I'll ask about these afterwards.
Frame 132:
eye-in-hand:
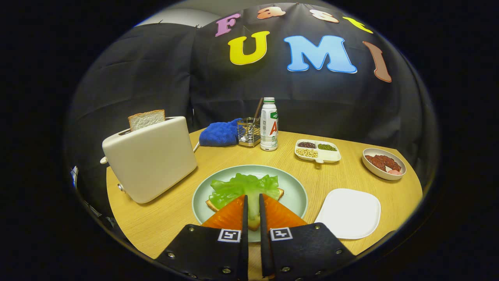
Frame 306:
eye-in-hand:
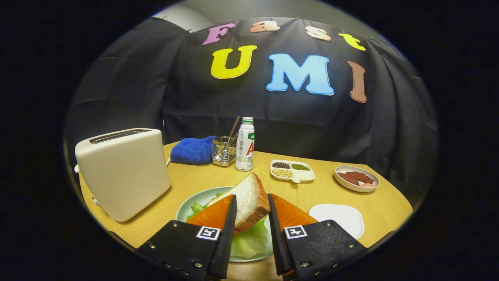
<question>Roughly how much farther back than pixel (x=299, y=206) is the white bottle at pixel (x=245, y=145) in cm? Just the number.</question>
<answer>15</answer>
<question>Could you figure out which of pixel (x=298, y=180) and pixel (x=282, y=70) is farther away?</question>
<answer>pixel (x=282, y=70)</answer>
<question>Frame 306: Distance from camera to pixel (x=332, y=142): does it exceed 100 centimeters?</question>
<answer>no</answer>
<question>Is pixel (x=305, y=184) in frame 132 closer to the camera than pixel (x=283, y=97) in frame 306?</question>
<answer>yes</answer>
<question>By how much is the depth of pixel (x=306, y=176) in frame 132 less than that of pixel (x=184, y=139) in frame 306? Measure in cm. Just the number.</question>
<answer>21</answer>
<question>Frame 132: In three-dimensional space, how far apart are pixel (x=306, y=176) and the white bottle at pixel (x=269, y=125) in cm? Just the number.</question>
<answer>22</answer>
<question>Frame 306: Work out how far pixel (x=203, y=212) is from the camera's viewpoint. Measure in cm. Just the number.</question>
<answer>9</answer>
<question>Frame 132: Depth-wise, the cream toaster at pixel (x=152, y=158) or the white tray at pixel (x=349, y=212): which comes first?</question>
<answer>white tray</answer>
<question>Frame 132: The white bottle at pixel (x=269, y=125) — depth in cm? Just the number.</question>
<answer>41</answer>
